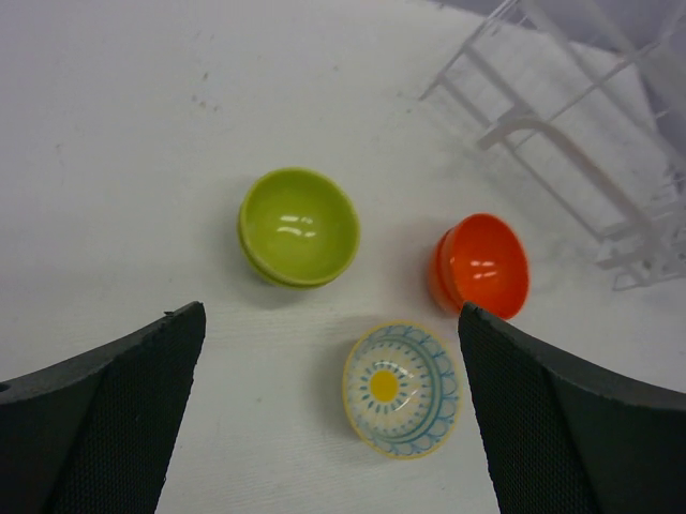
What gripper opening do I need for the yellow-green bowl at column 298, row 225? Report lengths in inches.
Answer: 4.4 inches
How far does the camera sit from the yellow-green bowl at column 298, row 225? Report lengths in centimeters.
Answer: 42.5 centimeters
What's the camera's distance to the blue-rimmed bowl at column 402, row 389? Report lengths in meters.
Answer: 0.429 meters
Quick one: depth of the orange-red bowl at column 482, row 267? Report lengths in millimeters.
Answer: 471 millimeters
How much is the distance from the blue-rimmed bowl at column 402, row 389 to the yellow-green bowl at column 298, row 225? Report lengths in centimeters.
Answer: 19.9 centimeters
